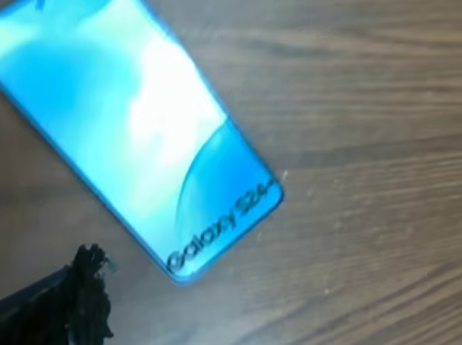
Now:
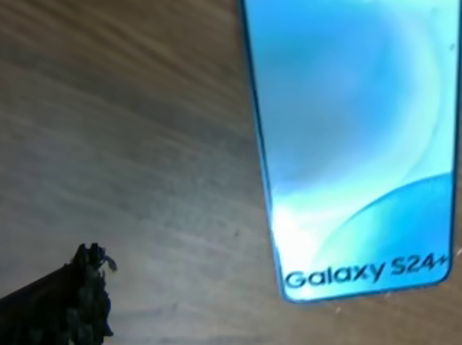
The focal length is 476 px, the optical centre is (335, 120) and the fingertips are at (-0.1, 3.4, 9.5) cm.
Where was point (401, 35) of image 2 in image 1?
[120, 53]
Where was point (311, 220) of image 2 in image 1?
[154, 209]
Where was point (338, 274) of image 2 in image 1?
[204, 237]
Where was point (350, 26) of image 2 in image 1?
[84, 65]
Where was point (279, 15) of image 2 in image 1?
[33, 83]
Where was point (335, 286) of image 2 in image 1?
[208, 248]
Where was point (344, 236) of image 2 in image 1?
[186, 207]
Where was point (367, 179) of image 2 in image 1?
[172, 157]
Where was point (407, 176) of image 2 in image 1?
[198, 140]
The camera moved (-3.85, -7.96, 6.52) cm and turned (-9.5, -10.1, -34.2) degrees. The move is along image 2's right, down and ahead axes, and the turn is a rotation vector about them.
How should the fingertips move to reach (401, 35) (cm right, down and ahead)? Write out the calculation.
In image 1: (120, 53)
Lens distortion: small
Corrected for the turn = (120, 53) rotated by (9.5, 10.1, 34.2) degrees = (297, -108)
Shift in y = -108 - 35 = -143 px
Pixels from centre = -108 - 120 = -228 px
Depth = (focal length * move down - pixels from centre * move ahead) / shift = (476 * (-7.96) - (-228) * 6.52) / (-143) = (-3788.96 - (-1486.56)) / (-143) = -2302.4 / (-143) = 16.1 cm
Right of the camera = (x - centre x) * depth / focal length = (401 - 335) * 16.1 / 476 = 2.2 cm
Down from the camera = (y - centre y) * depth / focal length = (35 - 120) * 16.1 / 476 = -2.9 cm
From the fingertips = (right, down, depth) - fingertips = (2.2, -2.9, 16.1) - (-0.1, 3.4, 9.5) = (2.3, -6.3, 6.6) cm
Is that point where the fingertips would close? no
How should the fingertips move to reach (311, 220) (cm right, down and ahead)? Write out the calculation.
In image 1: (154, 209)
Lens distortion: small
Corrected for the turn = (154, 209) rotated by (9.5, 10.1, 34.2) degrees = (245, 44)
Shift in y = 44 - 220 = -176 px
Pixels from centre = 44 - 120 = -76 px
Depth = (focal length * move down - pixels from centre * move ahead) / shift = (476 * (-7.96) - (-76) * 6.52) / (-176) = (-3788.96 - (-495.52)) / (-176) = -3293.44 / (-176) = 18.7 cm
Right of the camera = (x - centre x) * depth / focal length = (311 - 335) * 18.7 / 476 = -0.9 cm
Down from the camera = (y - centre y) * depth / focal length = (220 - 120) * 18.7 / 476 = 3.9 cm
From the fingertips = (right, down, depth) - fingertips = (-0.9, 3.9, 18.7) - (-0.1, 3.4, 9.5) = (-0.8, 0.5, 9.2) cm
Is that point where the fingertips would close? no
